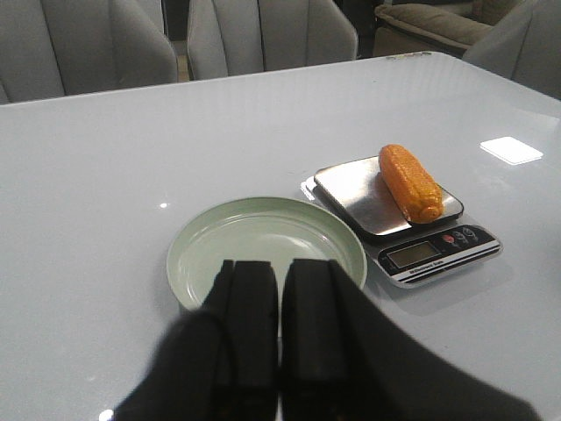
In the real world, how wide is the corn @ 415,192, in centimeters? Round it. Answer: 5 centimeters.
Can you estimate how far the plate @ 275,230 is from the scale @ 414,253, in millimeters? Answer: 154 millimeters.
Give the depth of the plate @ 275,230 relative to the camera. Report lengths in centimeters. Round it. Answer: 50 centimeters.
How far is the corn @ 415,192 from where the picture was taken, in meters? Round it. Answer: 0.45 meters.
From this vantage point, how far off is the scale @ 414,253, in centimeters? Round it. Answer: 45 centimeters.
